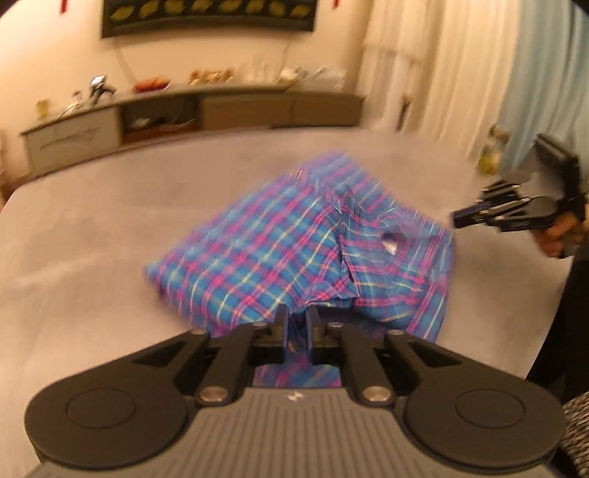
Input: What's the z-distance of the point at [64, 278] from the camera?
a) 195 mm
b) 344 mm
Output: a
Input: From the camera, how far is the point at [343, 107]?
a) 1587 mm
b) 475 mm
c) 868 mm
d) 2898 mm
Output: a
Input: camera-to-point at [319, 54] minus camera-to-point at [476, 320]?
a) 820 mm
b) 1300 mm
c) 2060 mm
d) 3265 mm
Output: b
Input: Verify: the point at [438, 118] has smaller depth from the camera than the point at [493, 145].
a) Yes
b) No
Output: b
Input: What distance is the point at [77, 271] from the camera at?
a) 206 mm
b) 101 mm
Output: a
